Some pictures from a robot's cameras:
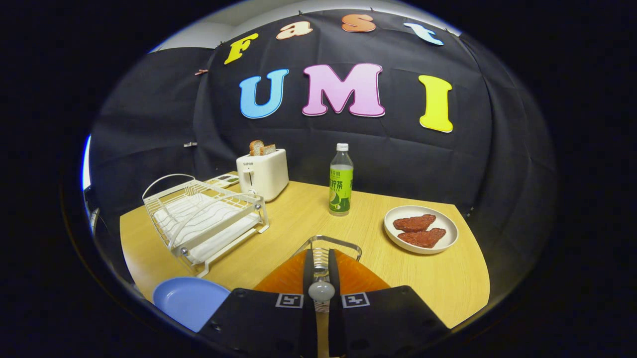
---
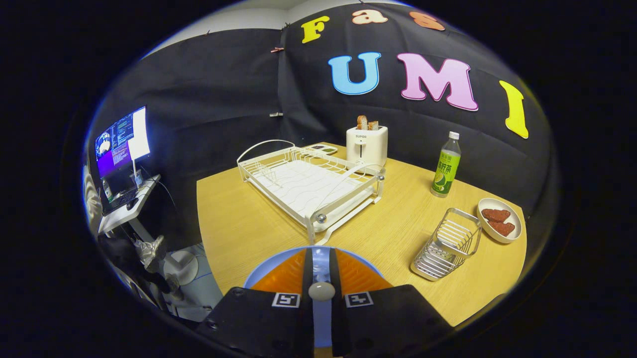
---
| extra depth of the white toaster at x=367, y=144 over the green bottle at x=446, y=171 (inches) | 4.9 |
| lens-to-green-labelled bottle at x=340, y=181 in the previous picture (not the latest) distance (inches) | 16.0 |
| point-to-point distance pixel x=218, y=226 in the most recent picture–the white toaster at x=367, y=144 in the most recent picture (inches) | 19.8 |
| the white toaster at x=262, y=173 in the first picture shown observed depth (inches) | 18.5 |
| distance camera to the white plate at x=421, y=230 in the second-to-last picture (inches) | 13.1 |
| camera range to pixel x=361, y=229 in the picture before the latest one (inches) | 14.9 |
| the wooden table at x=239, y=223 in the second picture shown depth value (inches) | 13.7 |
